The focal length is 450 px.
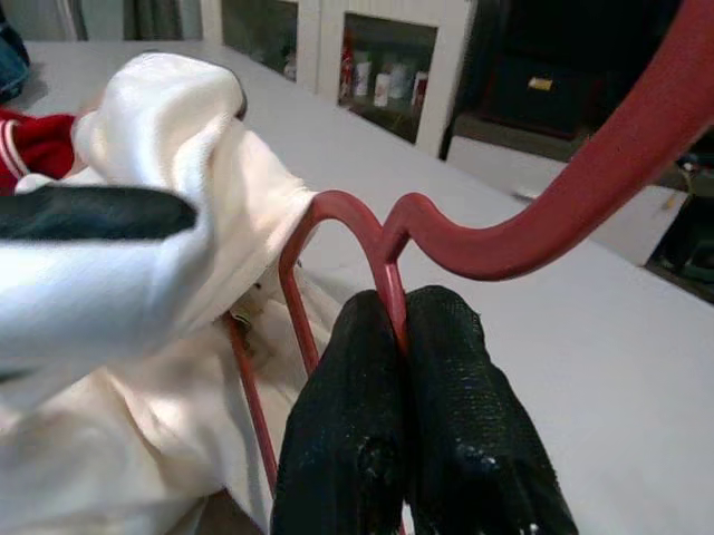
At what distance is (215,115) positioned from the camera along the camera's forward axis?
14.6 cm

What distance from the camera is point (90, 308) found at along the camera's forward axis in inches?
2.84

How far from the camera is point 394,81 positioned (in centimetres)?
111.3

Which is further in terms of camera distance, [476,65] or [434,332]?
[476,65]

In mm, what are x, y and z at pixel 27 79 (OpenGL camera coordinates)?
(-497, 274, -671)

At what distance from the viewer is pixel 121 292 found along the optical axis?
74 millimetres

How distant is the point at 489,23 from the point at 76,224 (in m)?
1.144

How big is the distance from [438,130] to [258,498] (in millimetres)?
972

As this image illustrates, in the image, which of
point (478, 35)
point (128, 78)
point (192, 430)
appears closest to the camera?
point (128, 78)

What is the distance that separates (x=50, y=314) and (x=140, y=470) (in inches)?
5.80

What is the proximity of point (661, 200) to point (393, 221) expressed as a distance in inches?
41.75

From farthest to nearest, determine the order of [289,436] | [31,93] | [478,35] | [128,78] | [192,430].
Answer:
[478,35], [31,93], [192,430], [128,78], [289,436]

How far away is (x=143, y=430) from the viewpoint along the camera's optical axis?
0.633 feet

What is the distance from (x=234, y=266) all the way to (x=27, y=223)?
0.177 ft

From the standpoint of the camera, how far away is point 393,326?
3.27 inches

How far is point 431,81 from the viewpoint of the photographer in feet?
3.310

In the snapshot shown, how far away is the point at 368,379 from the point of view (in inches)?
2.55

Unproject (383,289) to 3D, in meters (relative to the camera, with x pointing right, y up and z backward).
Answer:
(0.005, -0.005, -0.090)

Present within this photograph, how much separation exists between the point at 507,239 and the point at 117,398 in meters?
0.193

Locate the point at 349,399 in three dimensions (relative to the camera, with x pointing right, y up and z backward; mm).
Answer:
(-1, -19, -62)

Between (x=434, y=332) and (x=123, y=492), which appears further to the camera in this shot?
(x=123, y=492)

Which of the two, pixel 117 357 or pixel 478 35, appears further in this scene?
pixel 478 35

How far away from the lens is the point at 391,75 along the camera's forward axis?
1.110 metres
